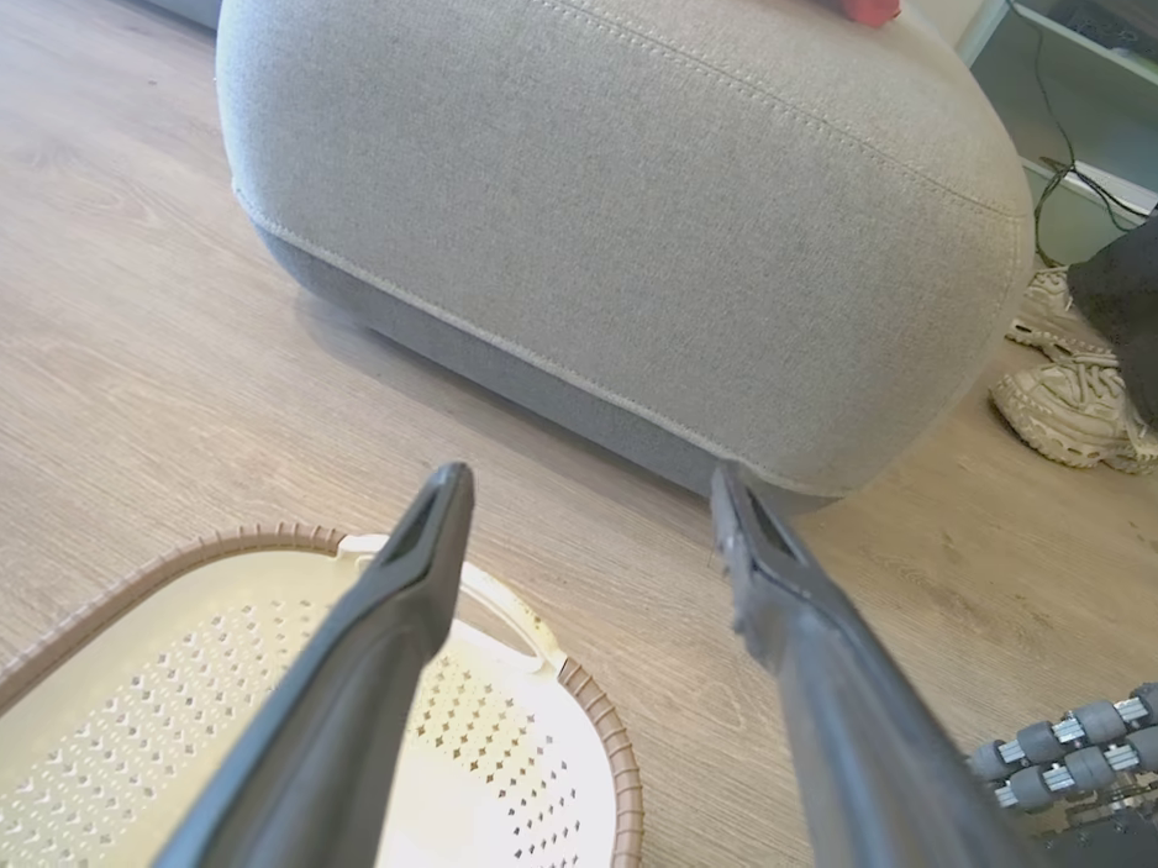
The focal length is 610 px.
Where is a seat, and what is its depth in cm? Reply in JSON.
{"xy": [628, 201], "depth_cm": 36.7}
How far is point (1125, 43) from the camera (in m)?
1.200
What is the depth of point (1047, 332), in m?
1.015
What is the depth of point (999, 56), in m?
1.265
